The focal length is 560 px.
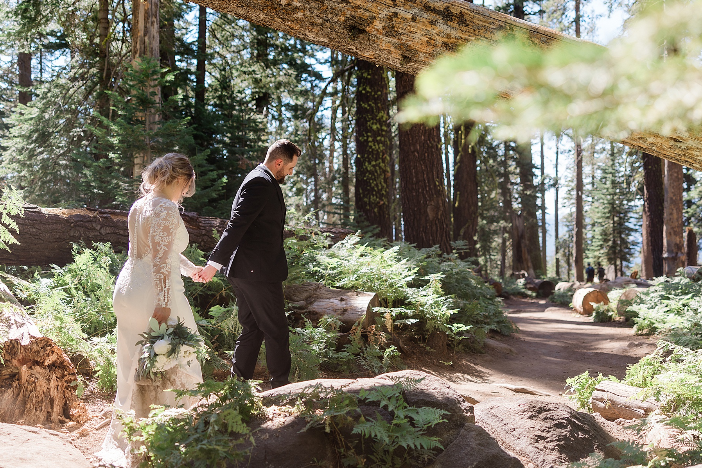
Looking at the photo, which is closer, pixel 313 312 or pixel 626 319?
pixel 313 312

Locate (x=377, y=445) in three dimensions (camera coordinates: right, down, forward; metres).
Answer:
(0.17, 1.29, 3.49)

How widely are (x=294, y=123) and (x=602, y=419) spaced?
17.7m

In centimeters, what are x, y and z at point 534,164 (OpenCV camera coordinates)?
(1110, -422, 3313)

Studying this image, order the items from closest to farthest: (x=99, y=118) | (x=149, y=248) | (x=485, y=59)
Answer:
(x=485, y=59), (x=149, y=248), (x=99, y=118)

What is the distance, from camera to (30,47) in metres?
15.9

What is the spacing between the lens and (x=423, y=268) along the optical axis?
9.18m

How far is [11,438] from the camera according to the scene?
393cm

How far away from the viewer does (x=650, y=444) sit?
14.5 feet

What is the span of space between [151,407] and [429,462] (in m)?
1.78

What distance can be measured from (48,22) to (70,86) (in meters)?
1.58

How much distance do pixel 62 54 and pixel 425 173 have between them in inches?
474

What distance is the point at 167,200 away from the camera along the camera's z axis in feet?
14.0

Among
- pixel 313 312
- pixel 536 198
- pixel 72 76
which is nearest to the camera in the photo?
pixel 313 312

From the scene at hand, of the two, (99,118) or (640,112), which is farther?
(99,118)

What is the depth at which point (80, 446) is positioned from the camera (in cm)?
458

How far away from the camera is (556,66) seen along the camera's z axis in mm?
1730

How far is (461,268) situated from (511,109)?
314 inches

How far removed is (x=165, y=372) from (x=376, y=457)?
1720 millimetres

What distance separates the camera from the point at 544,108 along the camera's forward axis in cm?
175

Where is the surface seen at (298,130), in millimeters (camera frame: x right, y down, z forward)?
(-1847, -3662, 19330)

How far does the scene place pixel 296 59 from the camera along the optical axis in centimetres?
1632
